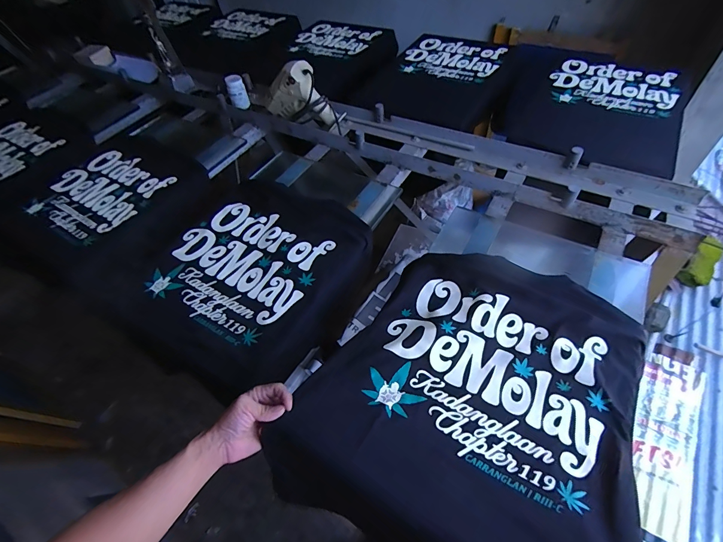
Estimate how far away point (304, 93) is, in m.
1.053
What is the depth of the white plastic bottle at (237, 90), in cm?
124.5
